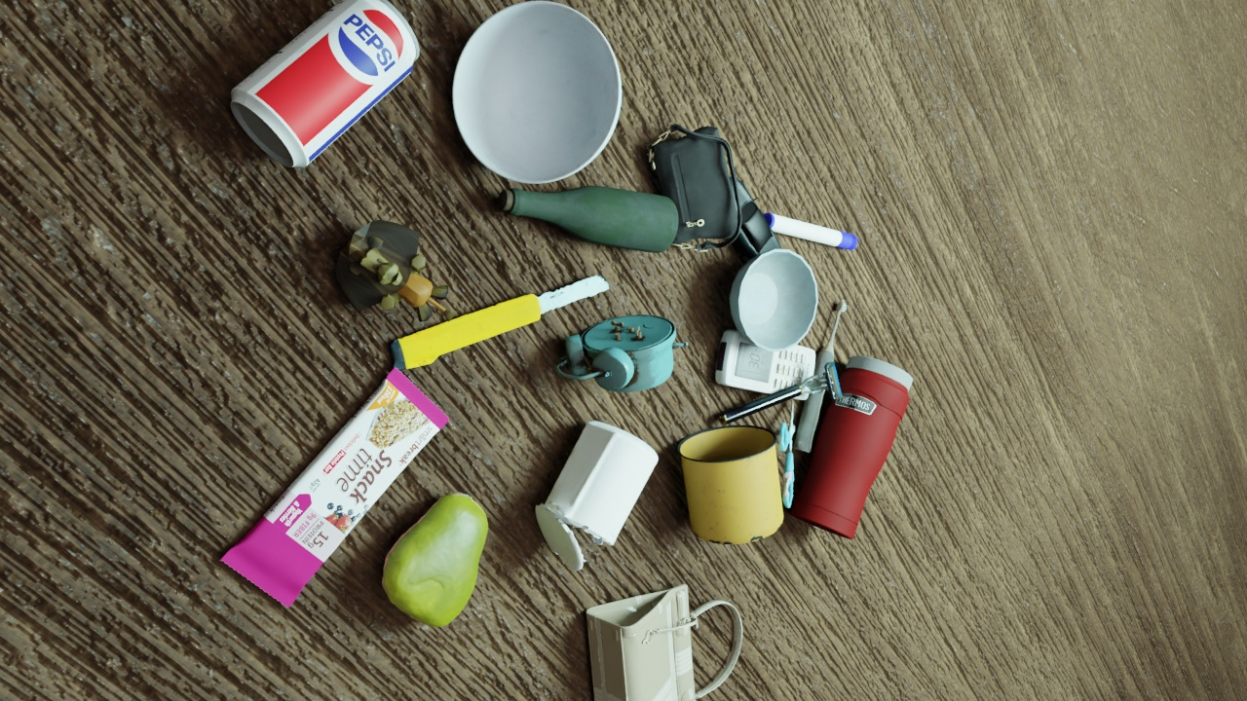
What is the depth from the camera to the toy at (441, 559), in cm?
76.0
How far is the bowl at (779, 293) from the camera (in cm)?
93.7
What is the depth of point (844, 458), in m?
1.000
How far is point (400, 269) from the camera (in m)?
0.679
